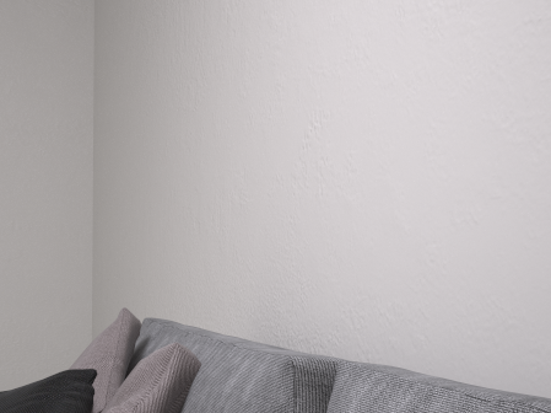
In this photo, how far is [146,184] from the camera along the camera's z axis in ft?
14.6

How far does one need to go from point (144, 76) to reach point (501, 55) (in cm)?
308

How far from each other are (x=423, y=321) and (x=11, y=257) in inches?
174

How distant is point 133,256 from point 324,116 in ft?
8.22

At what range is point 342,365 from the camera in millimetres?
1390

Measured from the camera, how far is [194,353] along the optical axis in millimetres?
2067

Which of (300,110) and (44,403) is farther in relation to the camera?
(300,110)

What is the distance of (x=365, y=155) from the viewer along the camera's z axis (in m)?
2.14

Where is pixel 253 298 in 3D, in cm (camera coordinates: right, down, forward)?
(-6, 24, 287)

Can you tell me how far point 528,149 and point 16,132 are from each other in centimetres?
480

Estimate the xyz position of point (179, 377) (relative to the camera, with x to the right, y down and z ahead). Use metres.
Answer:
(-0.17, 0.31, 1.93)

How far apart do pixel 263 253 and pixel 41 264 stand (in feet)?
11.2

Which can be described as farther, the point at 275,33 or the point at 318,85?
the point at 275,33

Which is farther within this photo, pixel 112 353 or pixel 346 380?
pixel 112 353

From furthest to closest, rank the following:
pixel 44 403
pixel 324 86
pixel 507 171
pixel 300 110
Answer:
pixel 300 110, pixel 324 86, pixel 44 403, pixel 507 171

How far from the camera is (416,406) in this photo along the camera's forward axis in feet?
3.73

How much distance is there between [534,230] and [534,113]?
0.16 metres

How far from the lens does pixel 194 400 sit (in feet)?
6.15

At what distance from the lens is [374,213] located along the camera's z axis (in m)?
2.07

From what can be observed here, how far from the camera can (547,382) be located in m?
1.45

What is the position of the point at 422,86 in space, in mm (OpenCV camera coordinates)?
(251, -203, 1889)

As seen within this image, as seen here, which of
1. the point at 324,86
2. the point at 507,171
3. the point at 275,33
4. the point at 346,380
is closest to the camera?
the point at 346,380

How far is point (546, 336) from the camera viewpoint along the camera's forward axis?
146 cm
